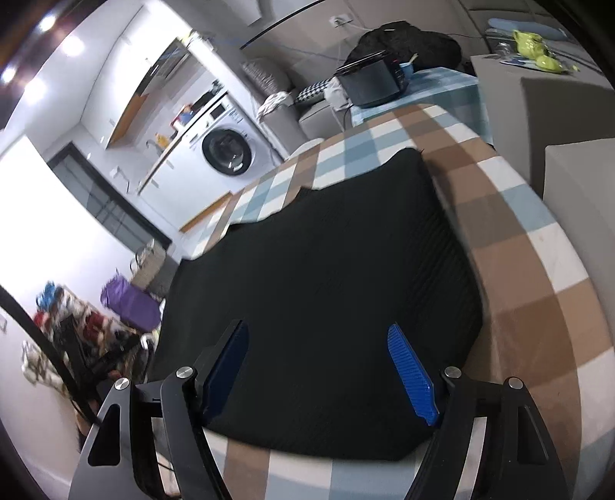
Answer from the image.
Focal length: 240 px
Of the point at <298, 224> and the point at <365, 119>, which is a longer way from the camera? the point at <365, 119>
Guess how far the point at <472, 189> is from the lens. 22.8 cm
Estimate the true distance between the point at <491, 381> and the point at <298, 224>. 32.4 cm
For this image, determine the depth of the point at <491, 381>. 12.3 cm
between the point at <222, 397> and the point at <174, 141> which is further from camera the point at <174, 141>
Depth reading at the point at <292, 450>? 16.3 cm
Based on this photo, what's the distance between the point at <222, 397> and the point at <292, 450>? 14.7 cm
